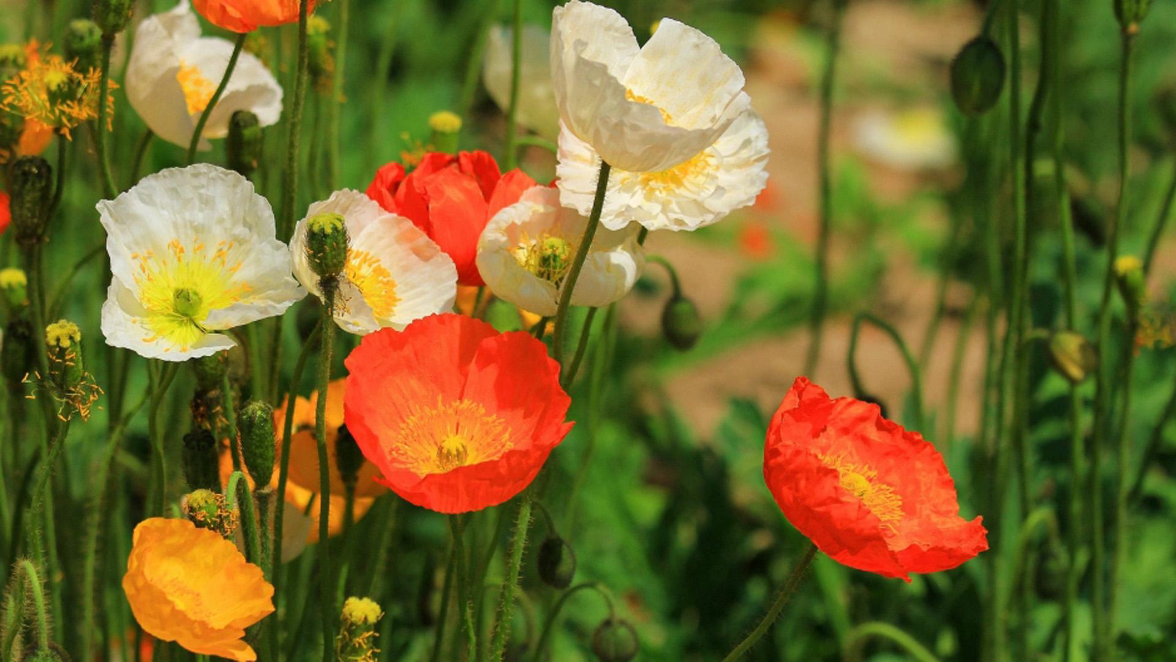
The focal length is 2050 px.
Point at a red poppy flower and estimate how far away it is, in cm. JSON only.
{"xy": [454, 410], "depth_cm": 66.1}
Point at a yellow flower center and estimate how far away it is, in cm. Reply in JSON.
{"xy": [448, 438], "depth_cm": 65.5}
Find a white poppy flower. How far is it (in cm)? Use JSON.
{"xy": [673, 185], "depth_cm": 67.0}
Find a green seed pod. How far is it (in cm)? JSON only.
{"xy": [258, 441], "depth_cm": 62.6}
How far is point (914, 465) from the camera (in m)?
0.69
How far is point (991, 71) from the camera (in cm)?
84.8
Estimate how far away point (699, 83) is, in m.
0.67
